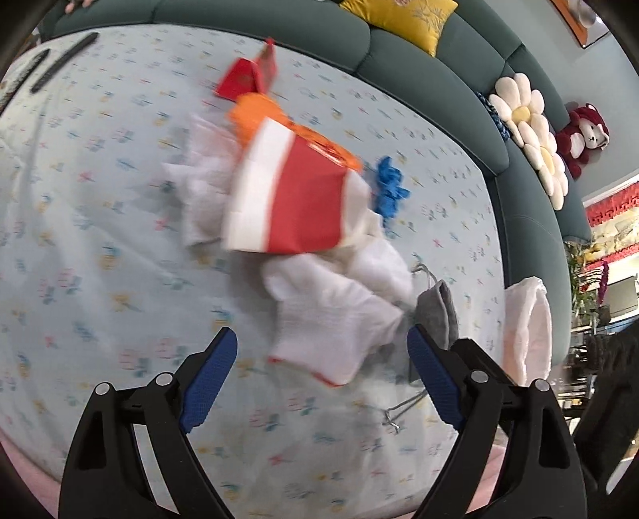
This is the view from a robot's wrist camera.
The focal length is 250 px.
**how far away is the surface at [481, 400] from the camera in this shot
Use a full sentence.**
In camera coordinates, the surface at [481, 400] has a depth of 5.6 cm.

**Would the surface at [142, 359] be more than 5 cm from the camera in this shot?**
yes

**Which is the closer of the two, the surface at [421, 443] or the surface at [294, 171]? Use a full sentence.**
In this photo, of the surface at [421, 443] and the surface at [294, 171], the one closer to the camera is the surface at [294, 171].

